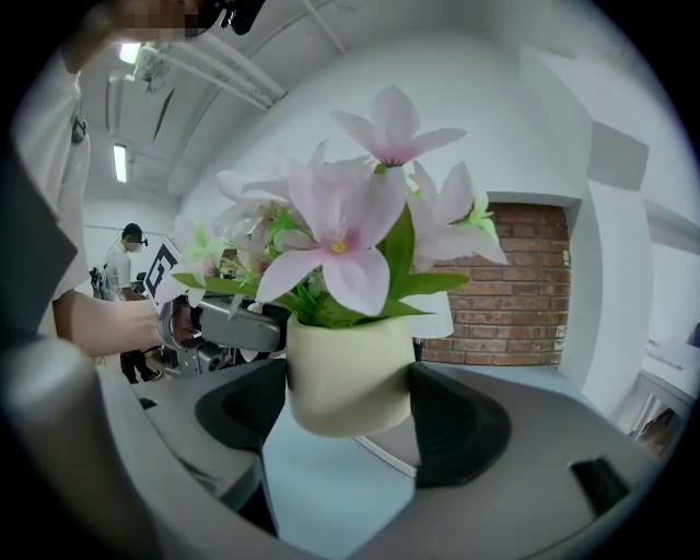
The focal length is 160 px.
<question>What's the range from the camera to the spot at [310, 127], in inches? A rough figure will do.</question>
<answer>31</answer>
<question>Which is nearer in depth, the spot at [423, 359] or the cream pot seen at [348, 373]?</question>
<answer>cream pot seen at [348, 373]</answer>
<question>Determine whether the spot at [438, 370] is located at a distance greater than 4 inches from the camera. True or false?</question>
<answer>False.</answer>
